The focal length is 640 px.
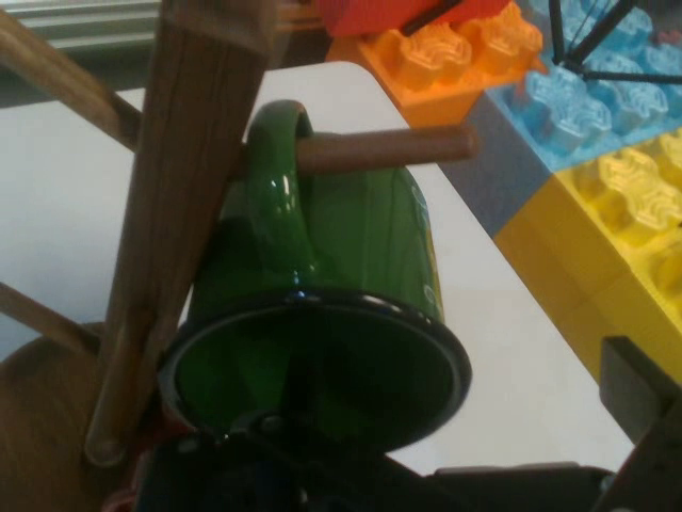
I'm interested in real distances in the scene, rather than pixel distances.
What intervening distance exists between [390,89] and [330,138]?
708mm

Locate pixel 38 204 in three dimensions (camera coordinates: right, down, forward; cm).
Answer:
(-20.3, -3.4, 43.6)

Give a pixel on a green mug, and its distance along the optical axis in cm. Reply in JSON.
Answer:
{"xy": [352, 245], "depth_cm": 17.4}

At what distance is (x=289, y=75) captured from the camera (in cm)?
60.9

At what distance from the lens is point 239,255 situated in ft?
0.570

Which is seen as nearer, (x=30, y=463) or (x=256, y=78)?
(x=256, y=78)

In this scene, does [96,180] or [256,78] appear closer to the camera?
[256,78]

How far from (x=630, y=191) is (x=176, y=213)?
0.808 meters

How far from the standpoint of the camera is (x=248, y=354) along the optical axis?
20.5 centimetres

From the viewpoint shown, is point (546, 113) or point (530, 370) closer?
point (530, 370)

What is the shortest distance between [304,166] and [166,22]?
0.159 feet

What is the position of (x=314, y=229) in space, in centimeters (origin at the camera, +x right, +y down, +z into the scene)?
(-0.7, -0.7, 17.3)

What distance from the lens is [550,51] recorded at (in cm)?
99.2

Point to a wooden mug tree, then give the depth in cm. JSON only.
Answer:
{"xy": [182, 213], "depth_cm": 16.5}

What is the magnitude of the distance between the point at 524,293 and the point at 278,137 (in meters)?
0.436

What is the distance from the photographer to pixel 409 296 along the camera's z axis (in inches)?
6.77

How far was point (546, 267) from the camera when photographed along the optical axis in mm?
922

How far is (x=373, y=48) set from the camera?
2.817 ft

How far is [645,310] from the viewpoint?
0.812 meters
